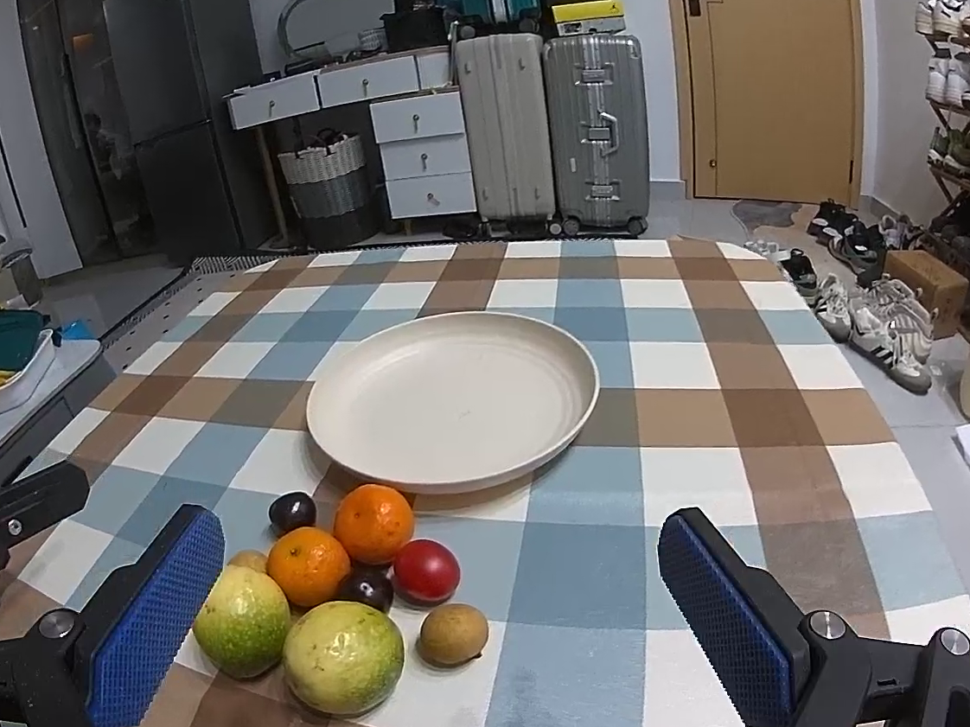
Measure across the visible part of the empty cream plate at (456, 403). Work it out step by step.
Actual size: about 19.3 cm
Edge pixels: (314, 452), (595, 364)
Apparent size = sqrt((595 - 314)^2 + (452 - 364)^2) = 294 px
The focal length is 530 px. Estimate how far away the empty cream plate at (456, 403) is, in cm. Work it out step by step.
Distance from the camera = focal length * actual size / apparent size = 530 * 19.3 / 294 = 34.8 cm
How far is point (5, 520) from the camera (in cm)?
12.1
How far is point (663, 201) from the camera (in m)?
2.134
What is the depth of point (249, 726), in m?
0.187
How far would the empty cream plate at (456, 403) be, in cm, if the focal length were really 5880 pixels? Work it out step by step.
Distance from the camera = focal length * actual size / apparent size = 5880 * 19.3 / 294 = 386.0 cm
